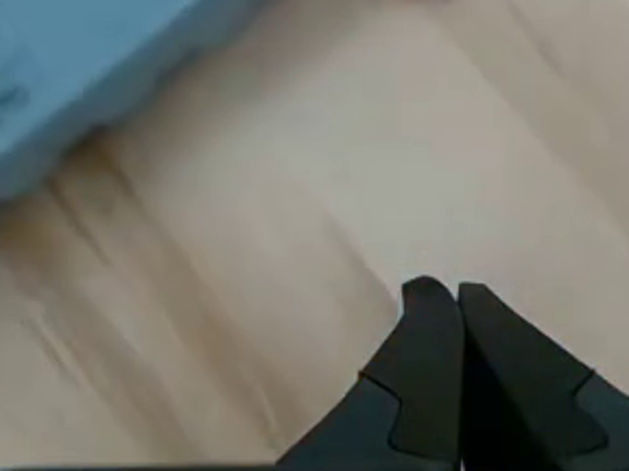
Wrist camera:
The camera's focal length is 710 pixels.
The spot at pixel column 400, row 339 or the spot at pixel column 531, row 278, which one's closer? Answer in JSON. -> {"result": "spot at pixel column 400, row 339"}
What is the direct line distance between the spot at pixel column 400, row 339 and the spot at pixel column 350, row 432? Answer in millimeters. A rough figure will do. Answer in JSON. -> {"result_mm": 22}
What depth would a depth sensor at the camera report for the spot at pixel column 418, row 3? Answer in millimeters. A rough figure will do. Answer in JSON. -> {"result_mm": 152}
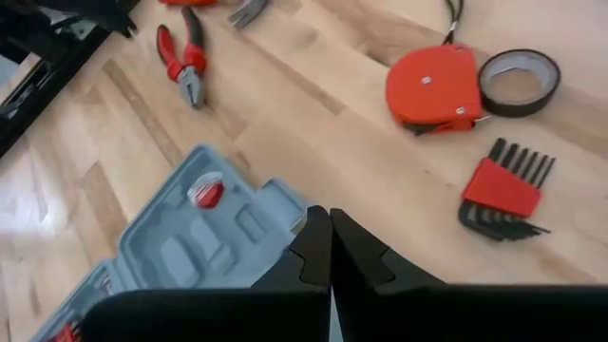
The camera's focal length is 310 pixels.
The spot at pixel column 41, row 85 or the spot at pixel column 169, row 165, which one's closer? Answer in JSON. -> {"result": "spot at pixel column 169, row 165"}
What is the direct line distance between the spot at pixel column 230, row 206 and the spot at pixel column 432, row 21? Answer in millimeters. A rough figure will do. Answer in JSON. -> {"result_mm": 219}
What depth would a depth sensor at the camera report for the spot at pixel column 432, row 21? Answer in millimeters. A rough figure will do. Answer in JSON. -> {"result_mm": 243}
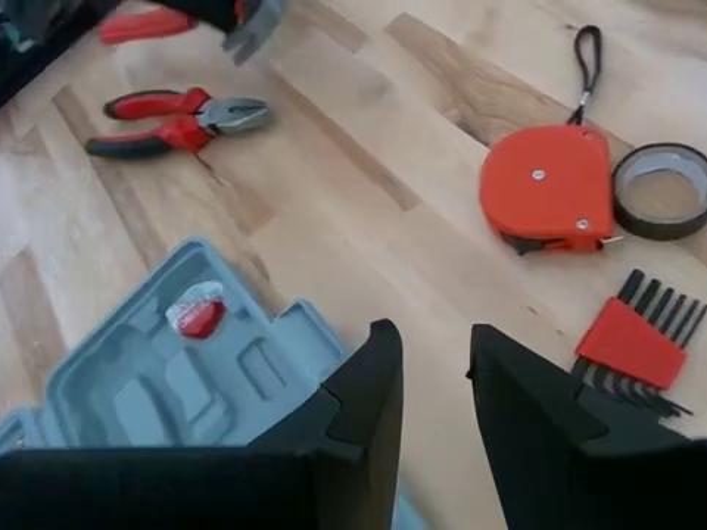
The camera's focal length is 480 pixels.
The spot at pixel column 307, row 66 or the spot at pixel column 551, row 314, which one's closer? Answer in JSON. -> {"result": "spot at pixel column 551, row 314"}
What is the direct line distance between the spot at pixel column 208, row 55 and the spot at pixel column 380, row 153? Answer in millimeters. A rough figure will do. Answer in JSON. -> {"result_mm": 196}
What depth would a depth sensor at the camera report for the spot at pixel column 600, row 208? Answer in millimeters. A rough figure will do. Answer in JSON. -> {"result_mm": 193}
